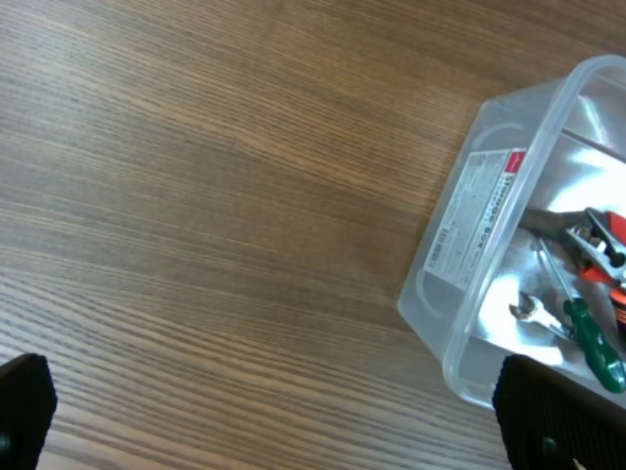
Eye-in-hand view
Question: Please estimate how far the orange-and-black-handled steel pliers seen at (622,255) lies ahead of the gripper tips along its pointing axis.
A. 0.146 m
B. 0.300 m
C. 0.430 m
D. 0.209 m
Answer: D.

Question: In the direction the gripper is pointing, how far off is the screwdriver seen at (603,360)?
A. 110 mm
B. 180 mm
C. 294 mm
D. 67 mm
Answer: B.

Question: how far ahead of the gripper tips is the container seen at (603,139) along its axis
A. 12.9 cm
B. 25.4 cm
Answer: B.

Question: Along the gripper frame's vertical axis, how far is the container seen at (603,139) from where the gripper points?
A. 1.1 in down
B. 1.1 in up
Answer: A.

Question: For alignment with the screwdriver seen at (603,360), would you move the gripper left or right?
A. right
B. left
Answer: A.

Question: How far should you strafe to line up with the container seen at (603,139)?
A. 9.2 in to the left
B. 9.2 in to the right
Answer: B.

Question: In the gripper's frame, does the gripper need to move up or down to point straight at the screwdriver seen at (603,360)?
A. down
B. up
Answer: A.

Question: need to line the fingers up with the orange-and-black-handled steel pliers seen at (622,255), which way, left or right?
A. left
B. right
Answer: B.

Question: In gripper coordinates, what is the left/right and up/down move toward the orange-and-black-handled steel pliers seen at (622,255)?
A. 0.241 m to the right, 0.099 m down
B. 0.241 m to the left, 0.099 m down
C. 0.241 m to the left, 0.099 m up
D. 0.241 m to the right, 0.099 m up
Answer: A.

